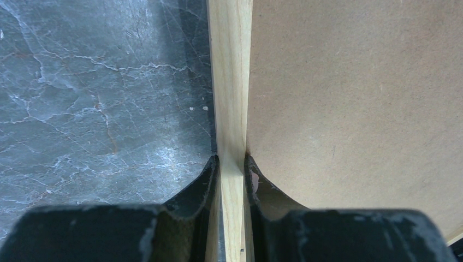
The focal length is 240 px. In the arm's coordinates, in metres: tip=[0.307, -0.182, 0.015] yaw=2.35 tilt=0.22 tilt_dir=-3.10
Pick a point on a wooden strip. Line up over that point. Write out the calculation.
Wooden strip: at (230, 12)
Where the gripper would land: (232, 161)
Error right in the image ≈ 0.000 m
Error up in the image ≈ 0.087 m
Image right, in the arm's axes = (cos(yaw), sin(yaw)) = (cos(2.35), sin(2.35)) = (-0.703, 0.711)
Image up, in the arm's axes = (-sin(yaw), cos(yaw)) = (-0.711, -0.703)
Move = error right × image right + error up × image up = 0.000 × (-0.703, 0.711) + 0.087 × (-0.711, -0.703) = (-0.062, -0.061) m
New position = tip + move = (0.307, -0.182) + (-0.062, -0.061) = (0.245, -0.243) m
Distance to move = √((-0.062)² + (-0.061)²) = 0.087 m
Lined up already (within 0.02 m)? 0.087 ≥ 0.02, so no
